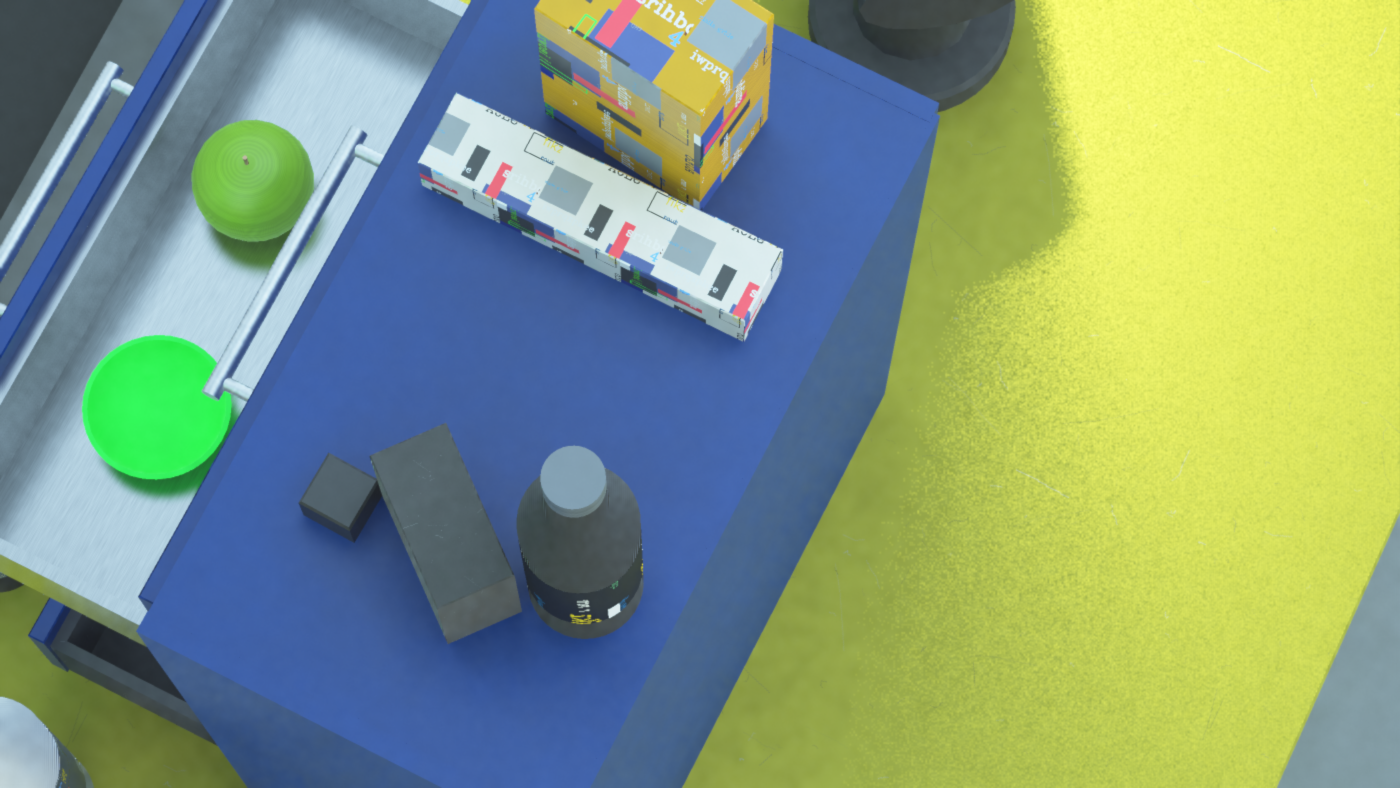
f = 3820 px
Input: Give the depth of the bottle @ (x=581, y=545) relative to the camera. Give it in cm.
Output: 180 cm
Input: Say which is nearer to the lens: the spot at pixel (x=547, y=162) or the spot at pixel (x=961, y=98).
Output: the spot at pixel (x=547, y=162)
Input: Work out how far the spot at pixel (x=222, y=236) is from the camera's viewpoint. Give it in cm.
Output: 225 cm
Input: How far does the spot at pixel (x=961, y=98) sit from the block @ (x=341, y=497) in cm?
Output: 82 cm
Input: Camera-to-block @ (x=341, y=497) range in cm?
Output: 195 cm
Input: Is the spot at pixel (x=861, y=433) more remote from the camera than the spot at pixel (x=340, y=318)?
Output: yes
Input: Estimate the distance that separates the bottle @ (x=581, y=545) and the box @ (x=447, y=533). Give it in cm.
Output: 11 cm
